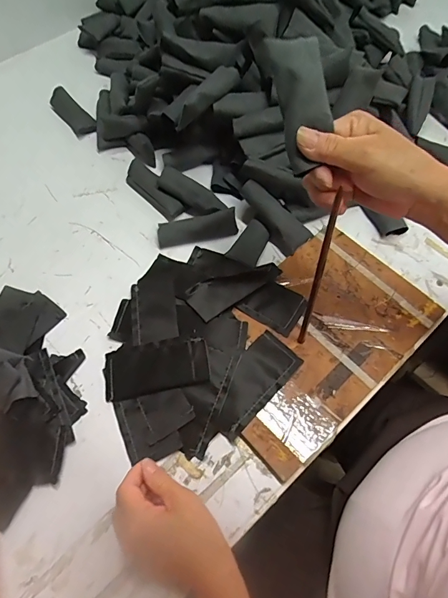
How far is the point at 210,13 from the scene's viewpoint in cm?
54.3

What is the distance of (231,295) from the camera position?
45.7 cm

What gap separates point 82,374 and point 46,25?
0.967 meters

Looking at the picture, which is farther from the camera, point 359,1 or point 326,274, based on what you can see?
point 359,1

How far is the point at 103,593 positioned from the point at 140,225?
1.353ft

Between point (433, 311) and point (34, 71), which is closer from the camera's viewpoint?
point (433, 311)

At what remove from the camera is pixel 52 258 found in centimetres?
52.6

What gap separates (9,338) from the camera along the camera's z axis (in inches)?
17.94

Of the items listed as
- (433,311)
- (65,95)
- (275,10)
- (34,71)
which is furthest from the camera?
(34,71)

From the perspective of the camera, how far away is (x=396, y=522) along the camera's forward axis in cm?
33.0

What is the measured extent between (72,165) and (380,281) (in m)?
0.479

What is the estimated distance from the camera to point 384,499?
0.354 metres

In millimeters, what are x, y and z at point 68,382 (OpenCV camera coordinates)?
(-173, 93, 437)

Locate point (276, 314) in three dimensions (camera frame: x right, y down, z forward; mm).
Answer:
(61, 18, 457)

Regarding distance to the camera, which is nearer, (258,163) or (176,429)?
(176,429)

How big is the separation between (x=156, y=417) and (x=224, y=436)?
0.073m

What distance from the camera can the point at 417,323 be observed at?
0.452 meters

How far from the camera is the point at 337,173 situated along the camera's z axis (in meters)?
0.308

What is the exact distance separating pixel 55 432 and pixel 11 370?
0.077 metres

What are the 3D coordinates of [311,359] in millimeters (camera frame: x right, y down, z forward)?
(97, 67, 437)

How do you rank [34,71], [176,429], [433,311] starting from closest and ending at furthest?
[176,429] < [433,311] < [34,71]

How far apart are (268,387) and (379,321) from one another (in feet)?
0.503

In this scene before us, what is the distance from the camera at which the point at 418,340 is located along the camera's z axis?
0.444 meters
